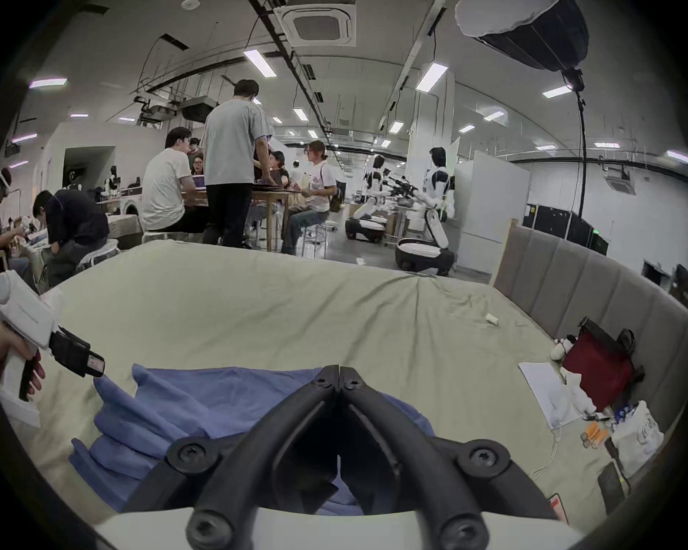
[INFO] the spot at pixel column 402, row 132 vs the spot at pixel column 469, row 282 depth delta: 15.6ft
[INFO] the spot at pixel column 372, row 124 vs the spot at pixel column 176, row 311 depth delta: 19.6ft
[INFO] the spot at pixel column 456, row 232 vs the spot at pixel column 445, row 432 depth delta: 8.4ft
